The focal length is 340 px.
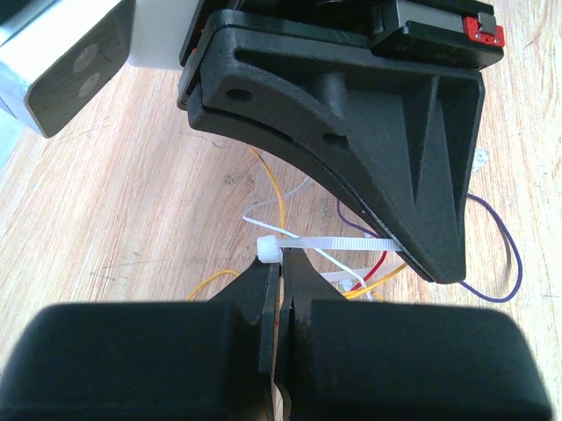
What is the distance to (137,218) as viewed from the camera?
1.020 ft

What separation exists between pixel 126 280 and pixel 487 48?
287 mm

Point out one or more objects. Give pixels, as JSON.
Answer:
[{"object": "zip tie", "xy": [329, 241]}]

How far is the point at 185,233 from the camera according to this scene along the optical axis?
28.3cm

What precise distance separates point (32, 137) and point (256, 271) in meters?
0.475

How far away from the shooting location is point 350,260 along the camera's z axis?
0.223m

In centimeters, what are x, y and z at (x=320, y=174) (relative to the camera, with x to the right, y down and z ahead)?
(1.5, -1.4, 13.2)

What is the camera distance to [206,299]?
25.2 centimetres

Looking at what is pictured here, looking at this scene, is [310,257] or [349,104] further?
[310,257]

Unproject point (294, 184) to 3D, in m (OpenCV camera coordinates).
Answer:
(0.010, -0.020, 0.263)

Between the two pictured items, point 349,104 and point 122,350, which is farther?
point 349,104

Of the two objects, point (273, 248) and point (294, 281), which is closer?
point (294, 281)

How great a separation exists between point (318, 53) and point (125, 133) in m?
0.329

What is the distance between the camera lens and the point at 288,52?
91 millimetres

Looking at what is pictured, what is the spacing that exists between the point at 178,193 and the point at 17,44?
231 millimetres

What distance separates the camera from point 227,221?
27.2 centimetres

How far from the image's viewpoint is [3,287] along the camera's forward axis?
0.342 metres

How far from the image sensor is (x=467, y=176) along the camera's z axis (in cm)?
13.3
